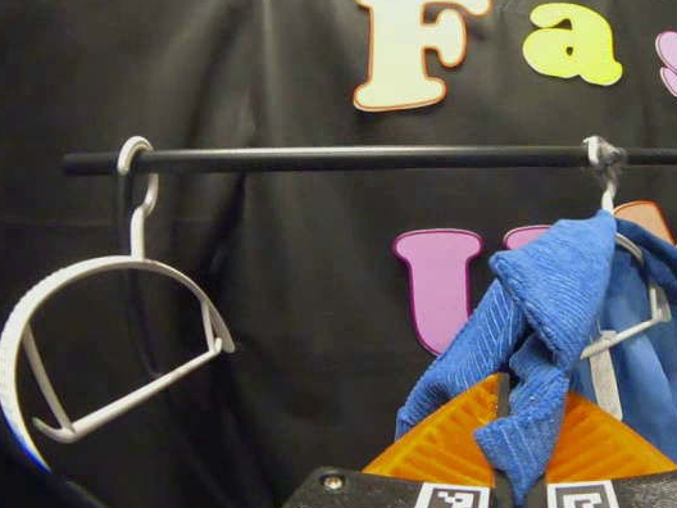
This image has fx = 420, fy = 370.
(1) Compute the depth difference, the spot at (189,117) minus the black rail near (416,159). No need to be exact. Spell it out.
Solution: twenty-five centimetres
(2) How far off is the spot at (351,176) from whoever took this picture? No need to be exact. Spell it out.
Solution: sixty-seven centimetres
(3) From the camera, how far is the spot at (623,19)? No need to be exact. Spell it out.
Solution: sixty centimetres
